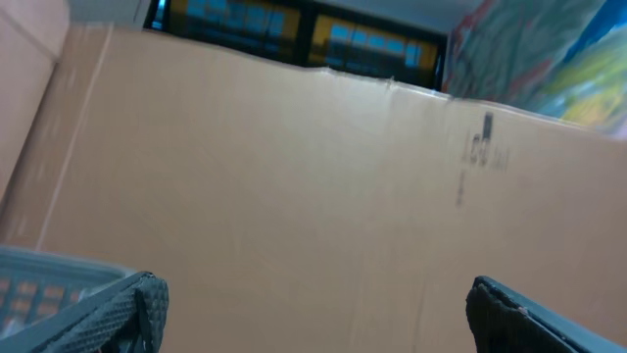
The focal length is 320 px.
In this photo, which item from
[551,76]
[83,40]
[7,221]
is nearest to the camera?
[7,221]

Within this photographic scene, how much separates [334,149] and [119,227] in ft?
1.52

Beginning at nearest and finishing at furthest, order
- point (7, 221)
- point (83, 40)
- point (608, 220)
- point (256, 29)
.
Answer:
1. point (7, 221)
2. point (83, 40)
3. point (608, 220)
4. point (256, 29)

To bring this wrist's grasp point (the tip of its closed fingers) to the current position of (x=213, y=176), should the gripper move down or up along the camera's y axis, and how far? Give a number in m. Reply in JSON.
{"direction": "up", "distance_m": 0.037}

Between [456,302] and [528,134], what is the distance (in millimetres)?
415

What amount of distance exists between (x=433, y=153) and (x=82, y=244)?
2.446 feet

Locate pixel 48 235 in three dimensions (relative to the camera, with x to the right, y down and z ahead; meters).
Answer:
(-0.522, 0.114, 0.616)

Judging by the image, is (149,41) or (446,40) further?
(446,40)

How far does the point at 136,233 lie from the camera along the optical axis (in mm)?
630

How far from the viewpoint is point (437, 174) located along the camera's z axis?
2.284ft

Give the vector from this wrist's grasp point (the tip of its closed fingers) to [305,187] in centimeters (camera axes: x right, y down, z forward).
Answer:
(-2.0, -1.2, 57.2)

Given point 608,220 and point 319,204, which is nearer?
point 319,204

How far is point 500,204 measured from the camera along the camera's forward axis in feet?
2.30

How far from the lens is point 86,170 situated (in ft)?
2.09

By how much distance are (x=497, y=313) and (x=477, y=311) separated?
0.01m

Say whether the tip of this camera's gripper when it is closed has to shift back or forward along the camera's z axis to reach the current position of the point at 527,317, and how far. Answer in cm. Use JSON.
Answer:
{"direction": "back", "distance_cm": 2.6}

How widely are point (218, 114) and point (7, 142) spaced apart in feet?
1.29

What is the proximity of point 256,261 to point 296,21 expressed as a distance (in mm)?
2184

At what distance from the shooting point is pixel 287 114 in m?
0.68

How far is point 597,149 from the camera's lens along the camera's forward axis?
739mm

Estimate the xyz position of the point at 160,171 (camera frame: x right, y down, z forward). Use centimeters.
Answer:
(-31.7, -1.3, 64.8)

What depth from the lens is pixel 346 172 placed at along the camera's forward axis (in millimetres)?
678

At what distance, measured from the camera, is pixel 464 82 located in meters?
2.04

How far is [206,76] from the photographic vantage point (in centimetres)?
67.7

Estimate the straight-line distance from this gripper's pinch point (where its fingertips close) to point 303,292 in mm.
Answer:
584

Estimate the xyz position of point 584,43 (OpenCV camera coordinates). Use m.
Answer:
(1.061, -0.528, 1.242)

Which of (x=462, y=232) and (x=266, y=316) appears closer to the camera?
(x=266, y=316)
